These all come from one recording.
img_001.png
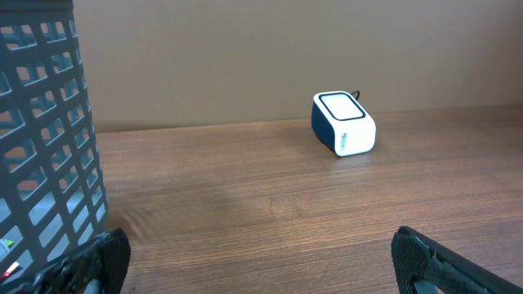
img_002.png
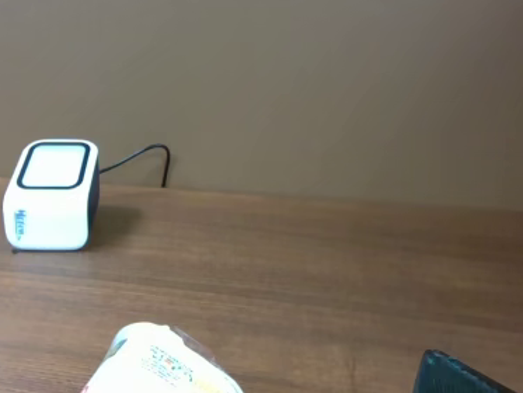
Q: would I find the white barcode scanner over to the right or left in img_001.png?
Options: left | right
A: right
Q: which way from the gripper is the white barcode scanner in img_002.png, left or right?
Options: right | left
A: left
